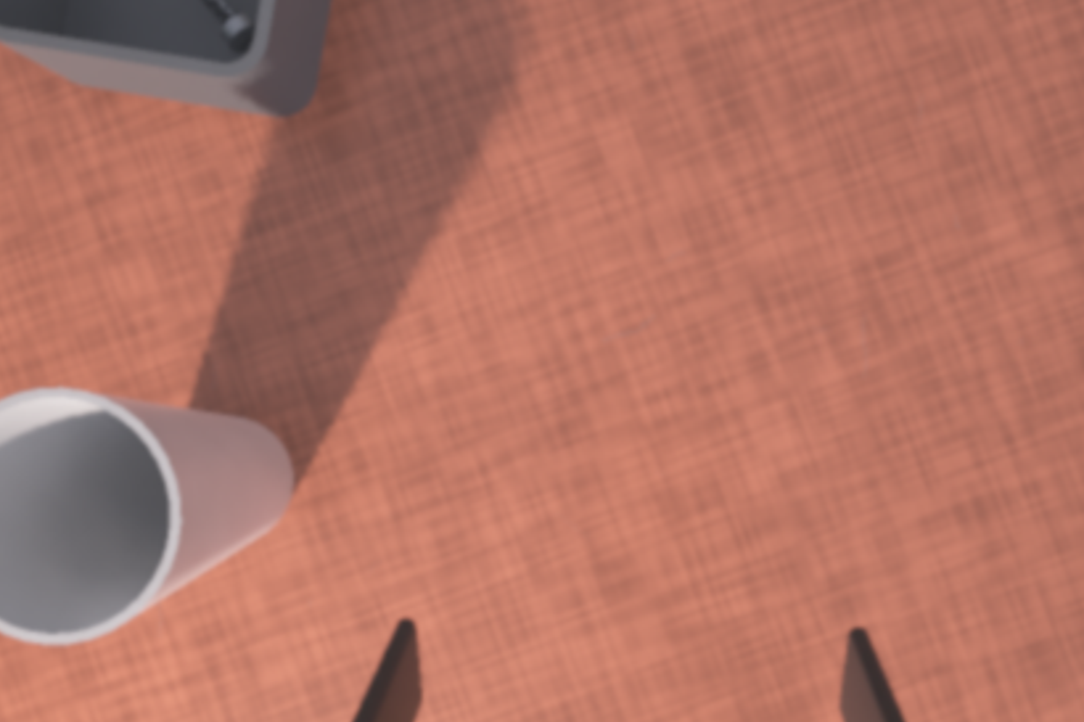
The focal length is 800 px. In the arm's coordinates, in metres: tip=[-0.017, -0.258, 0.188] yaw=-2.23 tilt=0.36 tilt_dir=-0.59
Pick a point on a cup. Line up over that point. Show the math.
Cup: at (93, 506)
Going straight down, the gripper lands at: (645, 491)
Error right in the image ≈ -0.208 m
Error up in the image ≈ -0.006 m
Image right, in the arm's axes = (cos(yaw), sin(yaw)) = (cos(-2.23), sin(-2.23)) = (-0.612, -0.790)
Image up, in the arm's axes = (-sin(yaw), cos(yaw)) = (0.790, -0.612)
Move = error right · image right + error up · image up = -0.208 · (-0.612, -0.790) + (-0.006) · (0.790, -0.612) = (0.123, 0.168) m
Goal = tip + move = (-0.017, -0.258) + (0.123, 0.168) = (0.106, -0.090) m
Distance to move = √(0.123² + 0.168²) = 0.208 m
Lined up already (within 0.02 m)? 0.208 ≥ 0.02, so no
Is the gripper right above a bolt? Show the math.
Bolt: at (223, 11)
Going straight down, the gripper lands at: (645, 491)
Error right in the image ≈ -0.180 m
Error up in the image ≈ 0.197 m
Image right, in the arm's axes = (cos(yaw), sin(yaw)) = (cos(-2.23), sin(-2.23)) = (-0.612, -0.790)
Image up, in the arm's axes = (-sin(yaw), cos(yaw)) = (0.790, -0.612)
Move = error right · image right + error up · image up = -0.180 · (-0.612, -0.790) + 0.197 · (0.790, -0.612) = (0.266, 0.022) m
Goal = tip + move = (-0.017, -0.258) + (0.266, 0.022) = (0.249, -0.236) m
Distance to move = √(0.266² + 0.022²) = 0.267 m
Lined up (within 0.02 m)? 0.267 ≥ 0.02, so no
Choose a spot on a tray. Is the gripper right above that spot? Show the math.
Tray: at (157, 6)
Going straight down, the gripper lands at: (645, 491)
Error right in the image ≈ -0.216 m
Error up in the image ≈ 0.203 m
Image right, in the arm's axes = (cos(yaw), sin(yaw)) = (cos(-2.23), sin(-2.23)) = (-0.612, -0.790)
Image up, in the arm's axes = (-sin(yaw), cos(yaw)) = (0.790, -0.612)
Move = error right · image right + error up · image up = -0.216 · (-0.612, -0.790) + 0.203 · (0.790, -0.612) = (0.293, 0.046) m
Goal = tip + move = (-0.017, -0.258) + (0.293, 0.046) = (0.276, -0.212) m
Distance to move = √(0.293² + 0.046²) = 0.297 m
Lined up (within 0.02 m)? 0.297 ≥ 0.02, so no
